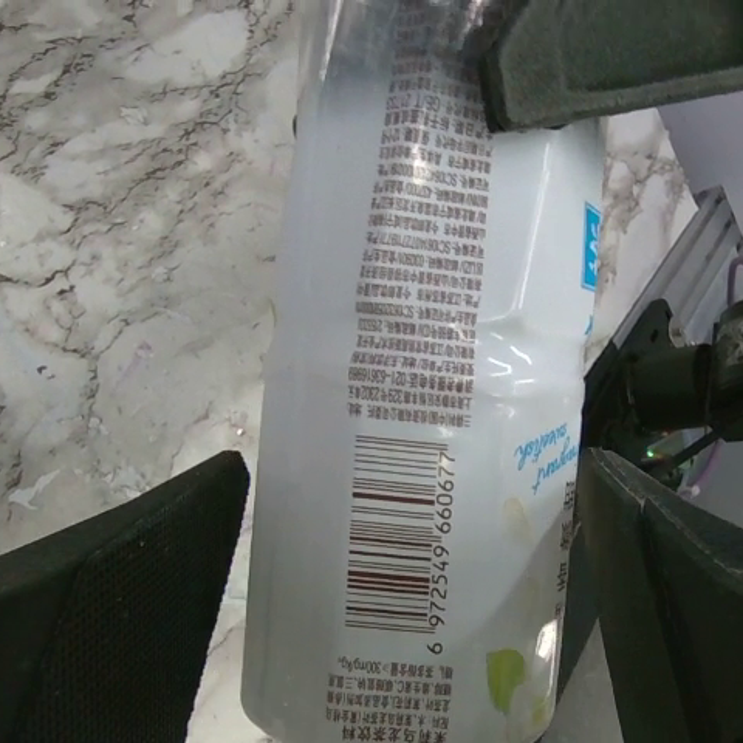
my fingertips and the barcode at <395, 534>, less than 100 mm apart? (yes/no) yes
